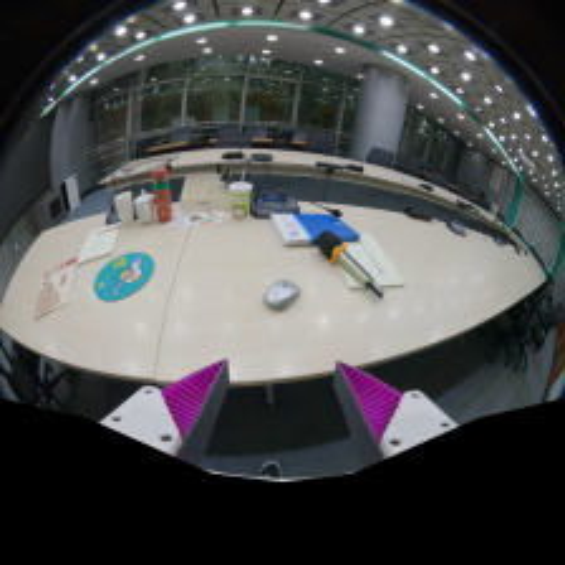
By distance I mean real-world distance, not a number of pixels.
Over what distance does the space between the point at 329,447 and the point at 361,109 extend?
4.926 meters

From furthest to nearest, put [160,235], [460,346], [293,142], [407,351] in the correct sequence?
[293,142] > [460,346] > [160,235] > [407,351]

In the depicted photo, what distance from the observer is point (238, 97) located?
3706 mm

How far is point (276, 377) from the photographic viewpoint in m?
0.390

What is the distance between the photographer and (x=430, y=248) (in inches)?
35.20

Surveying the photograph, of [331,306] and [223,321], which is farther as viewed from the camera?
[331,306]

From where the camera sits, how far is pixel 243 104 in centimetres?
386.4

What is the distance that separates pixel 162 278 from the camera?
0.546m

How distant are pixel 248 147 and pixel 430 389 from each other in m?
3.140

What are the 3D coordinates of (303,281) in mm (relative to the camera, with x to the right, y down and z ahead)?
(58, -2, 603)

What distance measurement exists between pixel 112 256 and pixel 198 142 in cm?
256.9

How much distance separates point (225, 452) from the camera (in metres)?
0.839

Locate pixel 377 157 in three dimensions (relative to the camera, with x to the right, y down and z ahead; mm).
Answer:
(1639, -2162, 3142)

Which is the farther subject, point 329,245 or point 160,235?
point 160,235

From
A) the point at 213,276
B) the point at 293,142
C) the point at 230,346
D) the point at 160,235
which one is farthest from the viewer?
the point at 293,142

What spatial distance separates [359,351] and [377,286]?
0.209 m

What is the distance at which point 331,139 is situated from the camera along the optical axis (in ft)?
9.358

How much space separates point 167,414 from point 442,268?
1.029m

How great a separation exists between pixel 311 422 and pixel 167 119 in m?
5.936

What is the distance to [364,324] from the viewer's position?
0.511 m

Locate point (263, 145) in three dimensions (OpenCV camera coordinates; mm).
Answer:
(-341, -2416, 3356)

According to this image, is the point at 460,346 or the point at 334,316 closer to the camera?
the point at 334,316

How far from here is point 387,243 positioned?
2.774 feet
